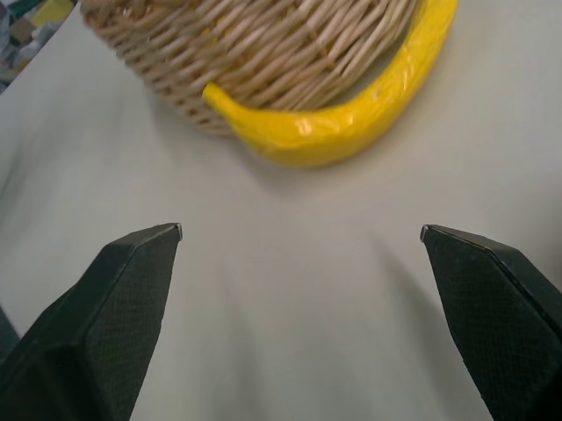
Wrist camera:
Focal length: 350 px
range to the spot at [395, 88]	16.4 cm.
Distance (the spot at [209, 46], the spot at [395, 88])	9.2 cm.
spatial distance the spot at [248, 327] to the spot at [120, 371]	10.4 cm.
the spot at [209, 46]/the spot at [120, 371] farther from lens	The spot at [209, 46].
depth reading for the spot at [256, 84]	18.3 cm.
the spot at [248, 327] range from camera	16.2 cm.
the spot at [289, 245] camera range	17.5 cm.
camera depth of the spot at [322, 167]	18.7 cm.
